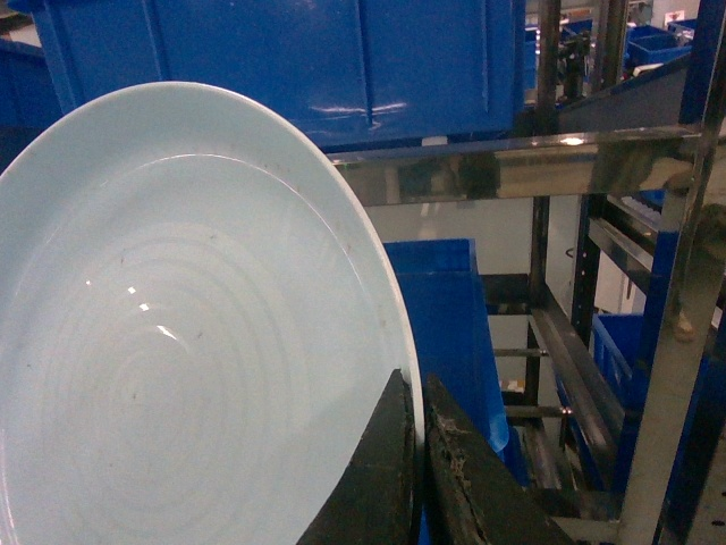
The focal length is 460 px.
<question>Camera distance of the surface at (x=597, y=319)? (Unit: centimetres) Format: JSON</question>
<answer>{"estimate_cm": 115.7}</answer>
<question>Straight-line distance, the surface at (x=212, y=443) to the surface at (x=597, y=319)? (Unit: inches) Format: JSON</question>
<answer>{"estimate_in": 47.5}</answer>
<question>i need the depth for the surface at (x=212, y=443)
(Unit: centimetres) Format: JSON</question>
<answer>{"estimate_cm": 12.5}</answer>
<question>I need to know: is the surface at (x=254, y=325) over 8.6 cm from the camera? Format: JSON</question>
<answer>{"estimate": true}</answer>
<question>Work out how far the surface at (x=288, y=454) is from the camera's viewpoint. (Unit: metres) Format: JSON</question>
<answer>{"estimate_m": 0.115}</answer>
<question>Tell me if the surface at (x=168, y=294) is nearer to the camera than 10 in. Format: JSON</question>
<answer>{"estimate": true}</answer>
